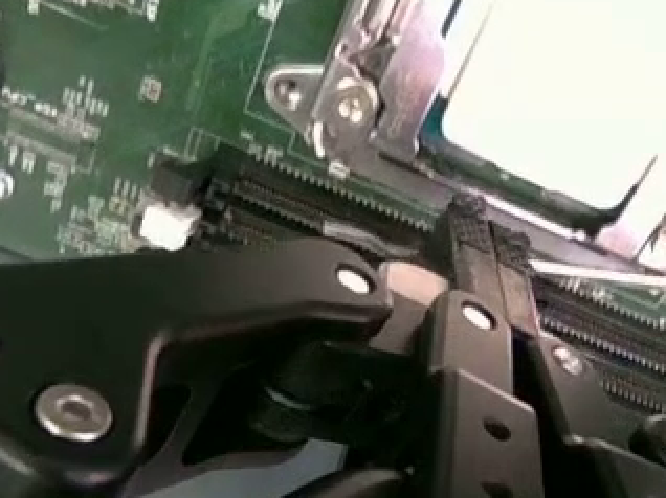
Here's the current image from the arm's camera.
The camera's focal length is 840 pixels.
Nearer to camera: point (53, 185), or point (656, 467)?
Point (656, 467)
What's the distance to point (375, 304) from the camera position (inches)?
4.3 in
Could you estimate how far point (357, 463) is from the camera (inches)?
4.3 in
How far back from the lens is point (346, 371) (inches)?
4.2 in
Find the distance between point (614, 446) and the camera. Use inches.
4.0 in
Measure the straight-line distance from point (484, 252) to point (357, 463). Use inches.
2.0 in
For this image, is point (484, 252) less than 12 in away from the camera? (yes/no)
Yes
